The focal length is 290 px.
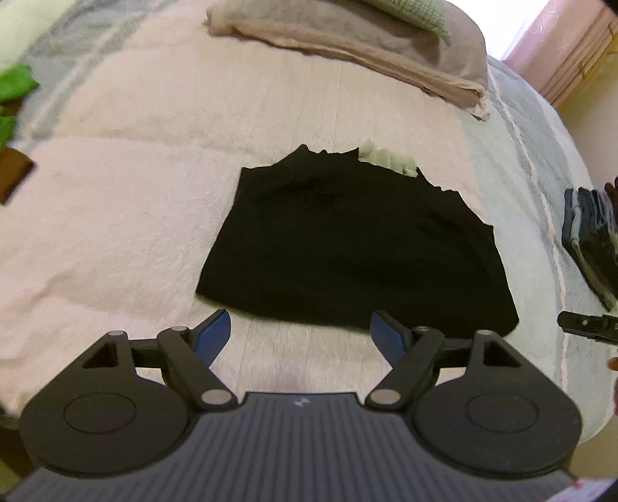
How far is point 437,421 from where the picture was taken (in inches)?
2.07

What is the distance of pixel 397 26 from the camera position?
1.600 feet

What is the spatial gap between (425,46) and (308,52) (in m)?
0.284

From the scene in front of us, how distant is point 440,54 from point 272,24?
41.6 cm

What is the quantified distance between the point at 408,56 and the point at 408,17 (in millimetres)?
104

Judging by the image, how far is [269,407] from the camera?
0.199 feet

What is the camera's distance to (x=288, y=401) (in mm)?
62

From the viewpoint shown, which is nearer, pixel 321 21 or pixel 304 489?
pixel 304 489

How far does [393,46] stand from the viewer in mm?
529

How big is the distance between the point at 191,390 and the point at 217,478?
3.0 cm

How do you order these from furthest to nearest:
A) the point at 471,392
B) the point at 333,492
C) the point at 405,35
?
the point at 405,35 → the point at 471,392 → the point at 333,492

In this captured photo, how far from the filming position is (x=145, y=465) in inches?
1.50

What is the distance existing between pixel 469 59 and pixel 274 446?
868 mm

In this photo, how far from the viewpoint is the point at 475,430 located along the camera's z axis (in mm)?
47

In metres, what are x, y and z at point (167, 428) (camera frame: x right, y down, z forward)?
(-0.031, 0.039, 0.050)

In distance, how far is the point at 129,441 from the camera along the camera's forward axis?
43 mm

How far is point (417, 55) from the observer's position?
1.758 feet

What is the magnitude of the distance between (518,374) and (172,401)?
94 mm

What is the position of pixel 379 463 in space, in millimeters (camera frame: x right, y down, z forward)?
(14, 41, 44)

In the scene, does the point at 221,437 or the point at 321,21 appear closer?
the point at 221,437

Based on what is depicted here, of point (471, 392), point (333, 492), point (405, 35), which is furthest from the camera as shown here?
point (405, 35)

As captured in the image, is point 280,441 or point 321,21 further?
point 321,21

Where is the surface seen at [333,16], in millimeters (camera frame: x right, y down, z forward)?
(63, -541, 491)
